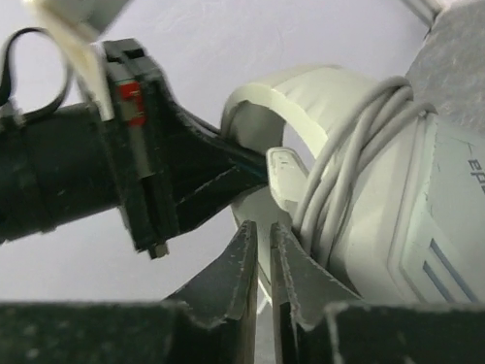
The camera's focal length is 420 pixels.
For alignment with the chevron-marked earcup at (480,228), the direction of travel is right.
